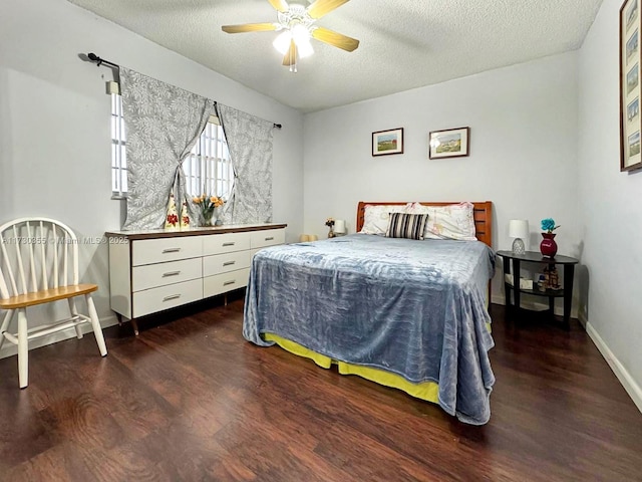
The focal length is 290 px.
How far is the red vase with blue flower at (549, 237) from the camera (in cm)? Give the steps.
Edge pixels: (550, 217), (548, 258)
Physical size ≈ 37.4 cm
Size in pixels = sqrt((550 - 548)^2 + (258 - 217)^2) = 41 px
Depth = focal length * physical size / size in pixels = 290 * 37.4 / 41 = 264.5 cm
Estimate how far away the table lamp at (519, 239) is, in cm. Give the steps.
Edge pixels: (518, 219), (518, 254)
Physical size ≈ 34.7 cm
Size in pixels = 254 - 219 = 35 px
Depth = focal length * physical size / size in pixels = 290 * 34.7 / 35 = 287.5 cm
